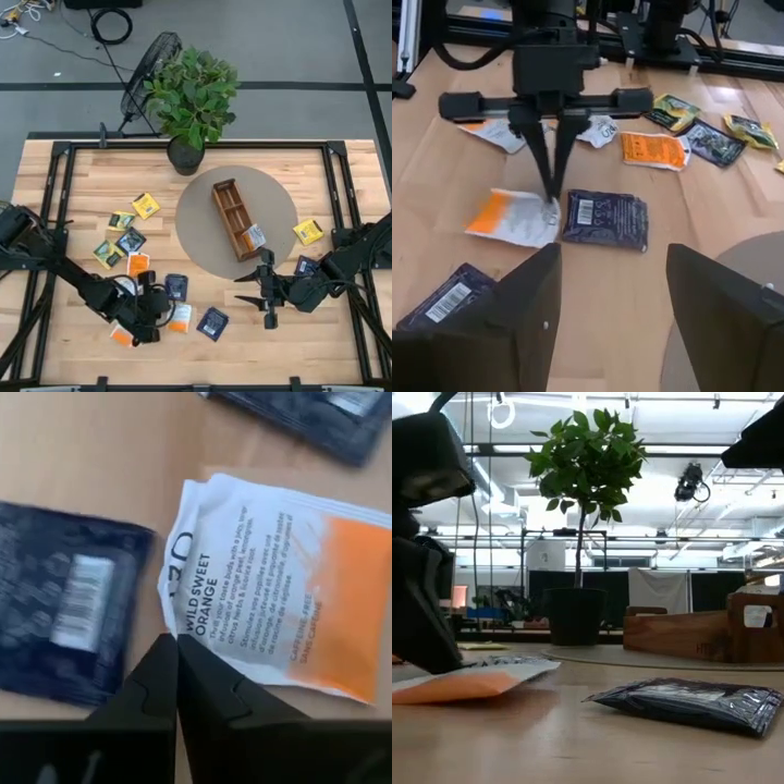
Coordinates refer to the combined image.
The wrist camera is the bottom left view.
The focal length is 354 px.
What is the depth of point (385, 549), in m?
0.113
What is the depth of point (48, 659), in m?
0.109
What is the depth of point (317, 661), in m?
0.106
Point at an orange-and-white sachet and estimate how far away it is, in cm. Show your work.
Pixel: (284, 599)
Edges: (166, 564), (384, 606)
Size in pixels = √((384 − 166)² + (606 − 564)²) = 222 px
True size ≈ 6.9 cm
Distance = focal length × true size / size in pixels = 354 × 6.9 / 222 = 11.0 cm
